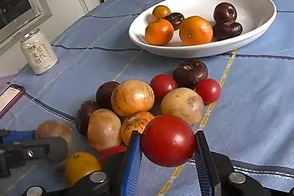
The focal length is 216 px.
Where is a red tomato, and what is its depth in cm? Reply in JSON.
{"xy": [168, 140], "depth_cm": 11.0}
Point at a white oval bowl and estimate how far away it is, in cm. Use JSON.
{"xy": [255, 16], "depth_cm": 34.7}
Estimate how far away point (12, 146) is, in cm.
12.9
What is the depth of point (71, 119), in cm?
26.9
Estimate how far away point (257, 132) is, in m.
0.18
